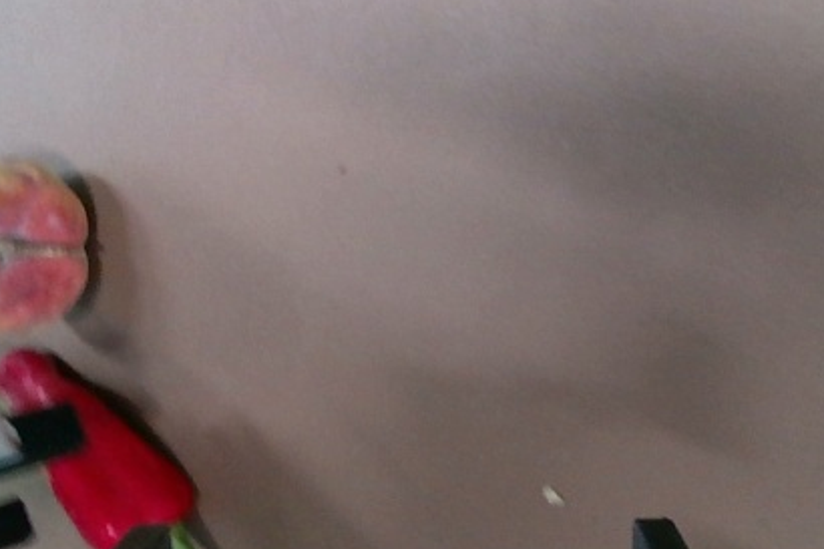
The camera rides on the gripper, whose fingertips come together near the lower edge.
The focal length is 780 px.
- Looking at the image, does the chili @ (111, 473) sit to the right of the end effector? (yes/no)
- No
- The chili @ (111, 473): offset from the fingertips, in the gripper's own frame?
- Left: 12.8 centimeters / down: 4.8 centimeters / forward: 14.9 centimeters
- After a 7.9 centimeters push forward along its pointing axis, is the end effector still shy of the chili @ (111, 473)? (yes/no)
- Yes
